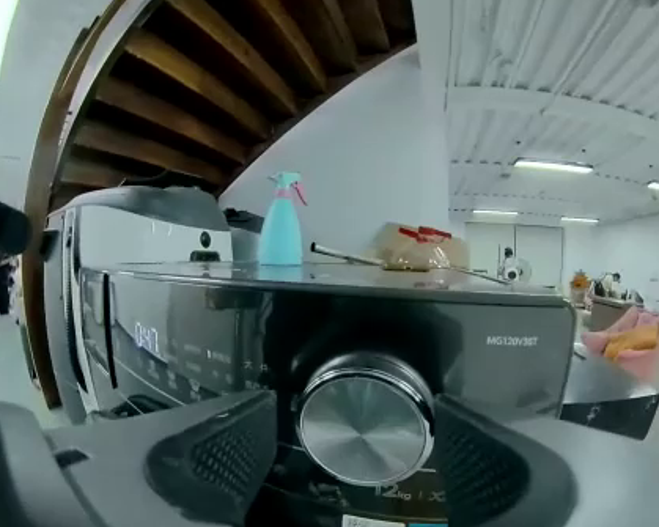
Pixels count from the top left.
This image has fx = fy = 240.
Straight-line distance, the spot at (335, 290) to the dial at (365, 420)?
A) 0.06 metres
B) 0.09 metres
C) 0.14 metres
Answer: A
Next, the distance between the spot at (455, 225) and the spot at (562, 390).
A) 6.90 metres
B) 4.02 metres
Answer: A
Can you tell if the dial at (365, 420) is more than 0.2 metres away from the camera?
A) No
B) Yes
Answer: A
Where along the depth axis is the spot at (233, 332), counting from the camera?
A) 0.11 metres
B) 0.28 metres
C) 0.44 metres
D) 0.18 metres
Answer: A
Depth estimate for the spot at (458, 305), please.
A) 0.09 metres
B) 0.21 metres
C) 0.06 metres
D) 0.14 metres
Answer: A
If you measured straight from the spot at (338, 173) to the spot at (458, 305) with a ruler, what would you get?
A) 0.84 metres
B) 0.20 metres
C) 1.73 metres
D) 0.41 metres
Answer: C
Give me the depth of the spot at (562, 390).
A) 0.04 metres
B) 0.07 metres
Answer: B
